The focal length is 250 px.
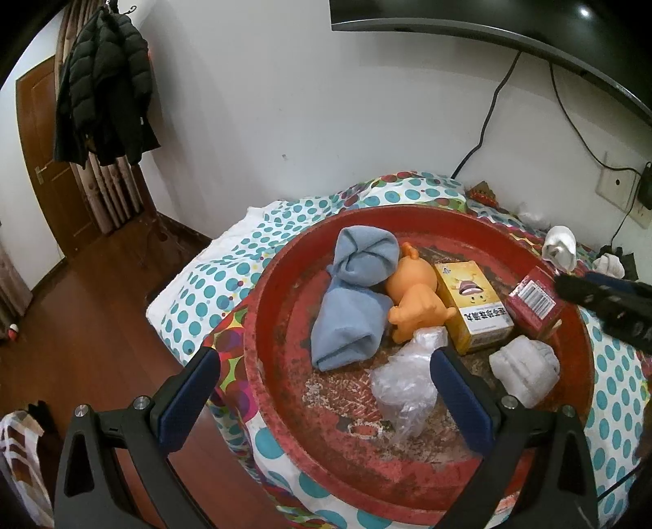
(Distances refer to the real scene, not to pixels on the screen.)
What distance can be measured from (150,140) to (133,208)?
1.513m

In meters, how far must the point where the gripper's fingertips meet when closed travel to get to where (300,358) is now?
0.076

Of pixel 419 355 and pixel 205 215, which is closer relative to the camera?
pixel 419 355

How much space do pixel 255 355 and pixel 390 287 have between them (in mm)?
122

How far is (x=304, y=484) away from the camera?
123 mm

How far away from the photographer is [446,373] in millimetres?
88

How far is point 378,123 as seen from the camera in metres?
0.443

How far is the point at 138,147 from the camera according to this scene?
0.755 meters

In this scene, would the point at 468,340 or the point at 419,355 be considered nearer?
the point at 419,355

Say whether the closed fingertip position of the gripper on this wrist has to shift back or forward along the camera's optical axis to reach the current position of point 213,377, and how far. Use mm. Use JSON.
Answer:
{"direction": "back", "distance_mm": 37}

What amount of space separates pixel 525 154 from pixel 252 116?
69.6 cm

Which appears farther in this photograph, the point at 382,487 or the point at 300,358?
the point at 300,358

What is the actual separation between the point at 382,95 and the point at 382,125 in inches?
2.72

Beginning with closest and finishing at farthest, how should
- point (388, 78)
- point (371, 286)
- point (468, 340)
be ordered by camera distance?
1. point (468, 340)
2. point (371, 286)
3. point (388, 78)

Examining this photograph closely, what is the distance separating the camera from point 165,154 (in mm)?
1078

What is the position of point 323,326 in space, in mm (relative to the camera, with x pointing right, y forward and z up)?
(-1, 183, -38)

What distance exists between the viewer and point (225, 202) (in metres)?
0.983

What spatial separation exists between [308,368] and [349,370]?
0.032 meters

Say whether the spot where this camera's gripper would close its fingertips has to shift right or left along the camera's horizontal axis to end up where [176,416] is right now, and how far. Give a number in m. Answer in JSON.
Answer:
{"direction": "left", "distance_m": 0.048}

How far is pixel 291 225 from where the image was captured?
0.614 meters

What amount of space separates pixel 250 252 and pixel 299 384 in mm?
429

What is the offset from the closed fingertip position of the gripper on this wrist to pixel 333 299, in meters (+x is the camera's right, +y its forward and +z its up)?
(0.007, 0.062, 0.017)

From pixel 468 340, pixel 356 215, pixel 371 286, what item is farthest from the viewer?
pixel 356 215

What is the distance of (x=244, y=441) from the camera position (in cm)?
29.6

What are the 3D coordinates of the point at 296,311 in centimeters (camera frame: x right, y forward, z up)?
(-2.7, 23.4, -3.3)

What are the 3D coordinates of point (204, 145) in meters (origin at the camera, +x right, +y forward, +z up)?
(-0.480, 0.823, 0.524)

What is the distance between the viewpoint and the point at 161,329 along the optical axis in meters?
0.399
